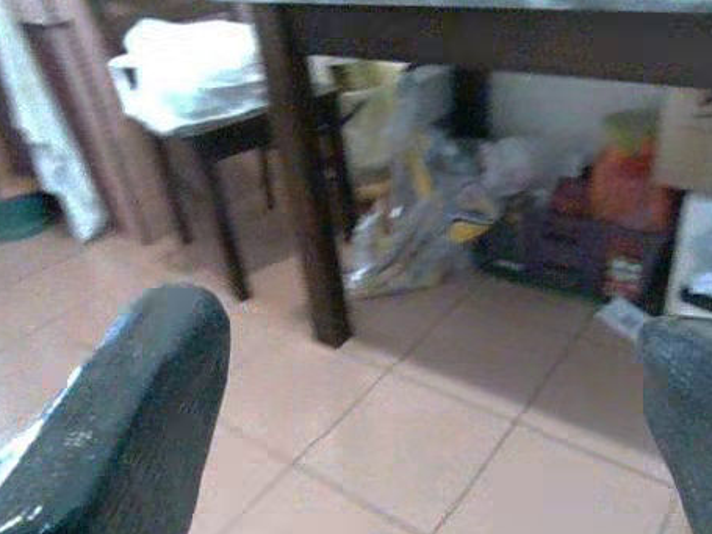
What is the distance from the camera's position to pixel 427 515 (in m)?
0.931

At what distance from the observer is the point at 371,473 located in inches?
39.72

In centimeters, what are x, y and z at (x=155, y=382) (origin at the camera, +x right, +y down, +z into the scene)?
(-2.2, 1.3, 7.2)

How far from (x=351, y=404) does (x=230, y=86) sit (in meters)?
0.695

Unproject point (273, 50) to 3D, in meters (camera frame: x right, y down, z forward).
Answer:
(-0.127, -0.334, 1.005)

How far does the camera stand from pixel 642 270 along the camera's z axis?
3.984 ft

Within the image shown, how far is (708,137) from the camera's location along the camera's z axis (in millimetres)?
1052

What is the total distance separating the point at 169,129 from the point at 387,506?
2.846 ft

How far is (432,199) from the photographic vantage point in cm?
128.6

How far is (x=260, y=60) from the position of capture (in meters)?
1.034

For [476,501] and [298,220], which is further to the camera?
[298,220]

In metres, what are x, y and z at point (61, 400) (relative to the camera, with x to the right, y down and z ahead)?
(-0.031, 0.014, 0.069)

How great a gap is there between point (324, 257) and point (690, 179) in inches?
26.75

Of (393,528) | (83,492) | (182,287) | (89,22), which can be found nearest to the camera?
(83,492)

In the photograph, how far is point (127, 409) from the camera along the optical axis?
6.7 centimetres

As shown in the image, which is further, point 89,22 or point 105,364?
point 89,22

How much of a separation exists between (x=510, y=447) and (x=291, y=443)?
36.9 centimetres

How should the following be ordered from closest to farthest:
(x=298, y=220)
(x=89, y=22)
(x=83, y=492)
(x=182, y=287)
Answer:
(x=83, y=492), (x=182, y=287), (x=298, y=220), (x=89, y=22)

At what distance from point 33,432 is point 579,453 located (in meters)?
1.037

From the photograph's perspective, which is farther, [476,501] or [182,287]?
[476,501]

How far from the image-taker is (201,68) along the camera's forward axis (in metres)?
1.309

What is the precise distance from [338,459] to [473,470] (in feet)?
0.726

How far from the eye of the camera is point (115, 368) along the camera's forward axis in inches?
2.91
